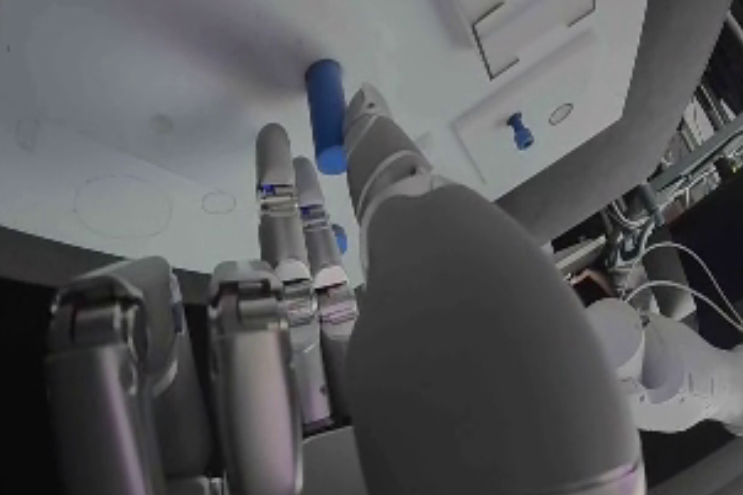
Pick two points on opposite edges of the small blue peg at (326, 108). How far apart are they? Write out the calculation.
Actual size ≈ 4.4 cm
Edge pixels: (320, 60), (336, 172)
Size in pixels = √((336 - 320)² + (172 - 60)²) = 113 px
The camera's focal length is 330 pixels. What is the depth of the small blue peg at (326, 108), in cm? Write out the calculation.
Depth = focal length × actual size / size in pixels = 330 × 4.4 / 113 = 12.8 cm
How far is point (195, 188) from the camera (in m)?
0.180
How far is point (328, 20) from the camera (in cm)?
12.9
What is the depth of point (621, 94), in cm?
26.8
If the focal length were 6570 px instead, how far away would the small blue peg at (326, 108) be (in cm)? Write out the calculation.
Depth = focal length × actual size / size in pixels = 6570 × 4.4 / 113 = 255.8 cm
